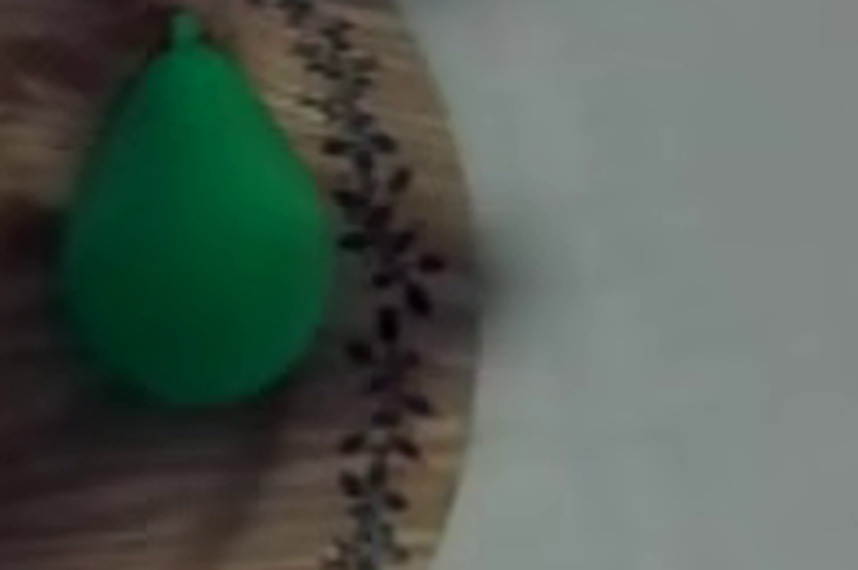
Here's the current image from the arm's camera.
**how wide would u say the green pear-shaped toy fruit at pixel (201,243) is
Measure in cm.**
The green pear-shaped toy fruit at pixel (201,243) is roughly 5.9 centimeters across.

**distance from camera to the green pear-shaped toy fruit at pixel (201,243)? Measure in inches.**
Along the camera's viewing axis, the green pear-shaped toy fruit at pixel (201,243) is 11.0 inches out.

